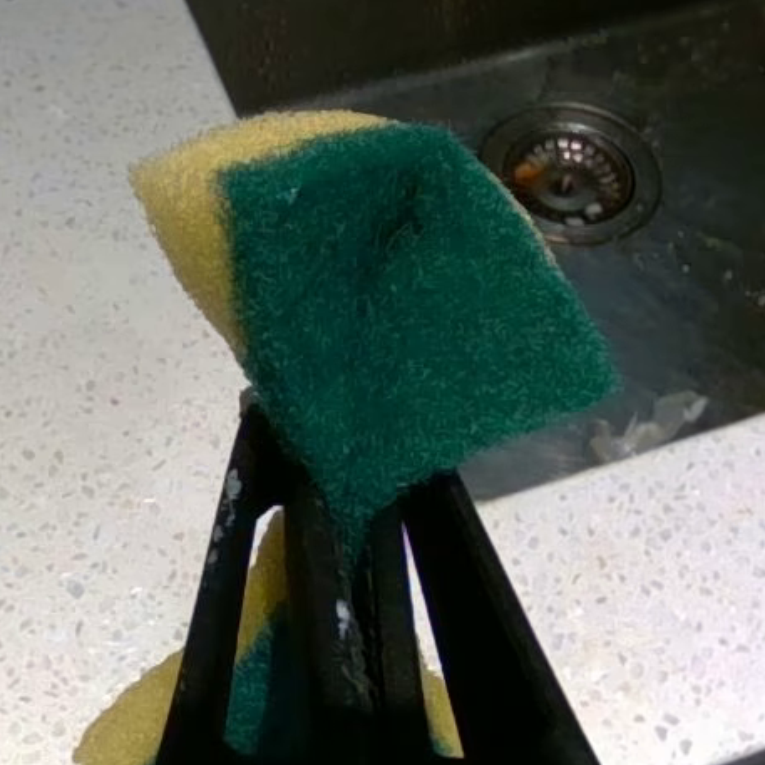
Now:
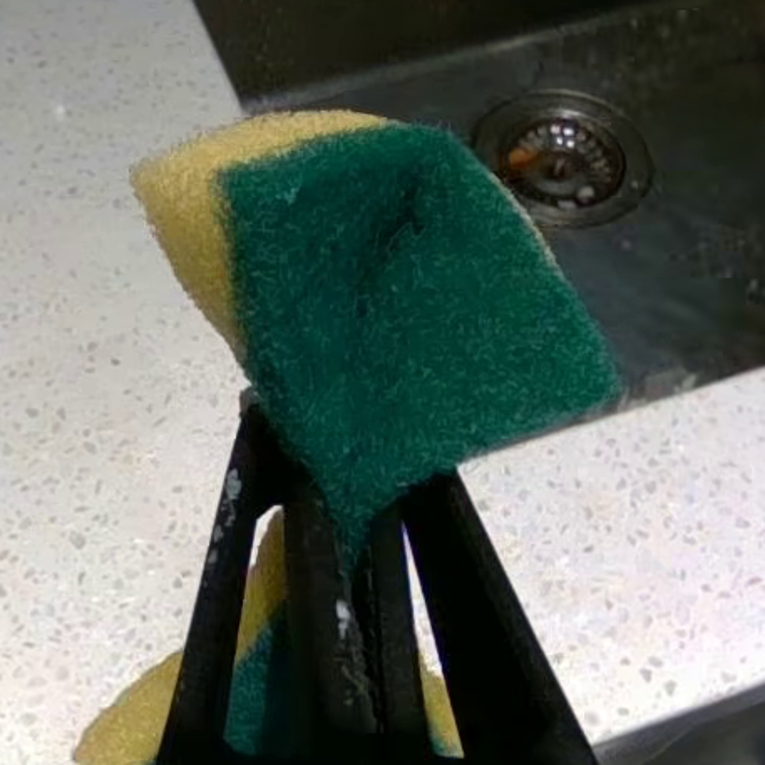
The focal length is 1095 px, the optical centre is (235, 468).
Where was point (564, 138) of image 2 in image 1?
[572, 152]
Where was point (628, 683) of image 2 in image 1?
[642, 742]
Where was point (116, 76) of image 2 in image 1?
[116, 100]
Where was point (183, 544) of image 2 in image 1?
[184, 593]
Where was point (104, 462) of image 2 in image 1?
[103, 506]
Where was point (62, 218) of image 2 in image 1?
[60, 249]
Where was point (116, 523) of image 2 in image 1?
[115, 569]
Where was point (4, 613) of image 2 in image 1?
out of view
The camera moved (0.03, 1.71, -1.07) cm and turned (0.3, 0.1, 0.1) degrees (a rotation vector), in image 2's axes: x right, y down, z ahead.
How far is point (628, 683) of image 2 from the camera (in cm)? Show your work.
Match in image 1: (642, 742)
Lens distortion: small
With the camera's turn undone = (642, 742) rotated by (-0.3, -0.1, -0.1) degrees = (641, 747)
Parallax in y = 747 - 683 = 64 px
Pixels from centre = 747 - 468 = 279 px
Depth = (focal length * move down - pixels from centre * move ahead) / parallax = (1095 * 1.71 - 279 * (-1.07)) / 64 = (1872.45 - (-298.53)) / 64 = 2170.98 / 64 = 33.9 cm
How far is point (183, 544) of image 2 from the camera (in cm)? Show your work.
Match in image 1: (184, 593)
Lens distortion: small
With the camera's turn undone = (184, 593) rotated by (-0.3, -0.1, -0.1) degrees = (182, 599)
Parallax in y = 599 - 544 = 55 px
Pixels from centre = 599 - 468 = 131 px
Depth = (focal length * move down - pixels from centre * move ahead) / parallax = (1095 * 1.71 - 131 * (-1.07)) / 55 = (1872.45 - (-140.17)) / 55 = 2012.62 / 55 = 36.6 cm
